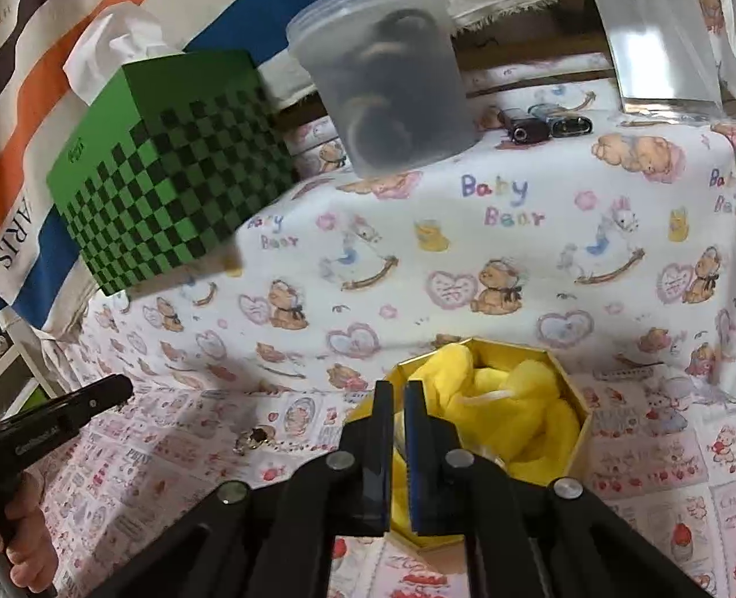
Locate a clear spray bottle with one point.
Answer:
[652,18]

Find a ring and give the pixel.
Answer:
(254, 438)

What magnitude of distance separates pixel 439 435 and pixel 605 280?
0.397 feet

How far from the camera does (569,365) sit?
0.624ft

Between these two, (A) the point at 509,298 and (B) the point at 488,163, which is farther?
(A) the point at 509,298

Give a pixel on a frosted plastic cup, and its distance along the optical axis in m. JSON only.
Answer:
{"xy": [389, 75], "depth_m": 0.149}

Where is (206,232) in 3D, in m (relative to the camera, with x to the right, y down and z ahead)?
(-0.097, -0.039, 0.191)

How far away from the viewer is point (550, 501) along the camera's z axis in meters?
0.060

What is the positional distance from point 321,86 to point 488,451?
0.692ft

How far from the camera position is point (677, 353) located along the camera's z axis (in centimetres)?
15.5

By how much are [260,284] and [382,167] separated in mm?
106

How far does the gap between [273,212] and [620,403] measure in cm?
23.7

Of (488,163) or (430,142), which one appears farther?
(430,142)

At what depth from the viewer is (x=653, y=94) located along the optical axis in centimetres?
12.8

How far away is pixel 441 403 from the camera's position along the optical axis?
0.190 meters

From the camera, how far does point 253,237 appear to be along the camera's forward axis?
0.669 feet

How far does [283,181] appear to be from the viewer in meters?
0.266

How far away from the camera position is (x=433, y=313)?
0.199 metres

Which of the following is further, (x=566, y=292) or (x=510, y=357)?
(x=510, y=357)

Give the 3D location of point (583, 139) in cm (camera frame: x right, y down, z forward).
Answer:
(9.8, -7.5, 12.7)
